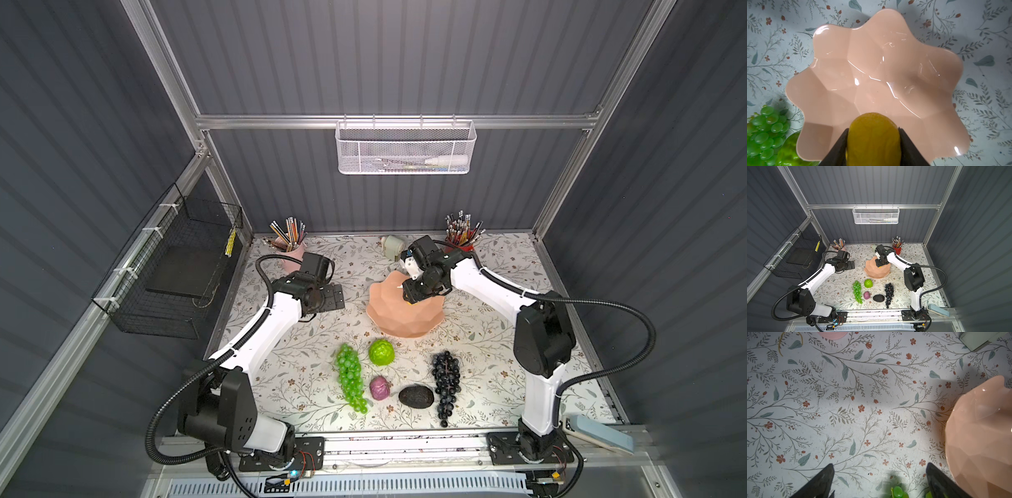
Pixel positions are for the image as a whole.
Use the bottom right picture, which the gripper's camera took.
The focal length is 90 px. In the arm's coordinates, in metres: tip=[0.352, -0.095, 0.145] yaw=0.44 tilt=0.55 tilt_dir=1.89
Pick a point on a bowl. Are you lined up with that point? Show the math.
Bowl: pixel (979, 432)
Spot straight below the gripper: (874, 442)
Error right in the image: about 0.270 m
Error up in the image: about 0.020 m
Image right, in the arm's axes = (cos(yaw), sin(yaw)) = (cos(0.44), sin(0.44)) = (0.905, 0.426)
Image up, in the arm's axes = (-sin(yaw), cos(yaw)) = (-0.426, 0.905)
Move = error right * image right + error up * image up = 0.270 * (0.905, 0.426) + 0.020 * (-0.426, 0.905) = (0.236, 0.133) m
Goal = tip + move = (0.352, -0.095) + (0.236, 0.133) = (0.588, 0.038) m
Length of the move = sqrt(0.236^2 + 0.133^2) = 0.271 m
Lined up (within 0.02 m)? 0.271 >= 0.02, so no
